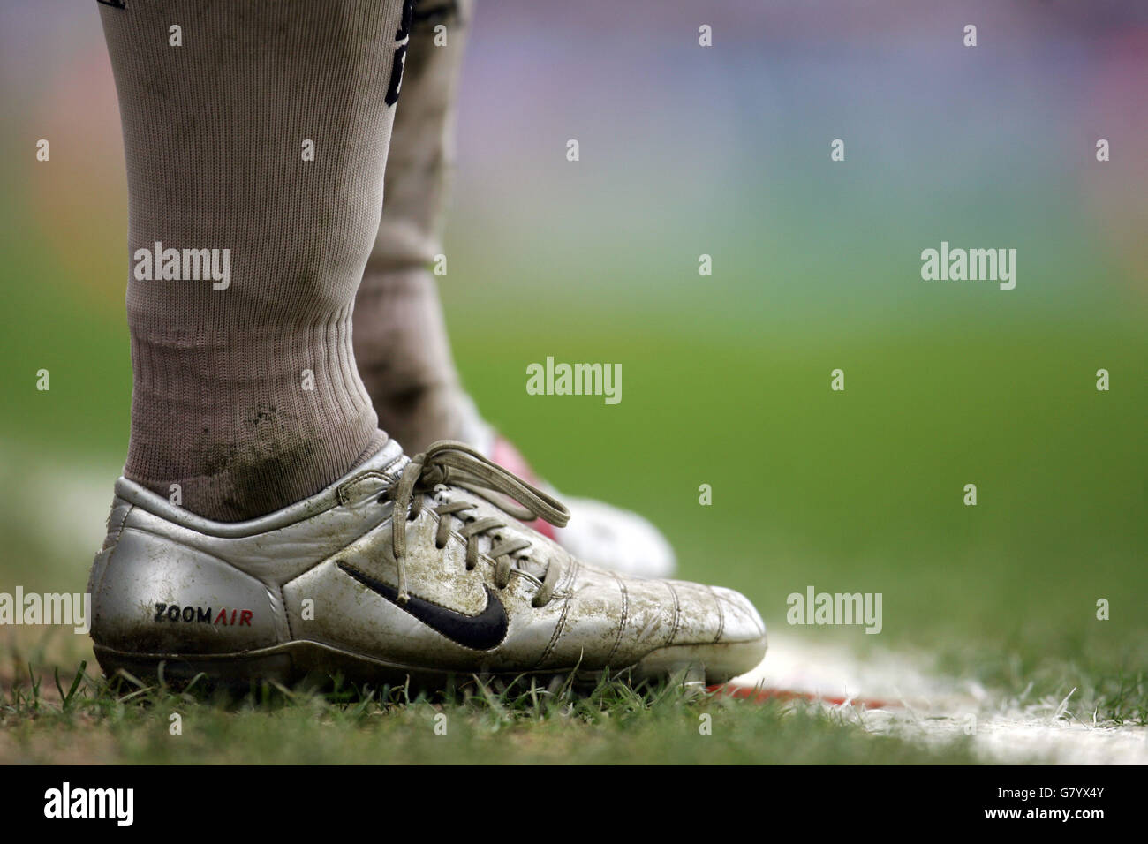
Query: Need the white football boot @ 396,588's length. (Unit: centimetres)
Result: 29cm
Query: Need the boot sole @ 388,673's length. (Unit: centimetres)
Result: 28cm
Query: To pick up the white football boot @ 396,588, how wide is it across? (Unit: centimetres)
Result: 10cm
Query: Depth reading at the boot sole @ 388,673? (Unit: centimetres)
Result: 74cm
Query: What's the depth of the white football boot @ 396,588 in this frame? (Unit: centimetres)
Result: 73cm
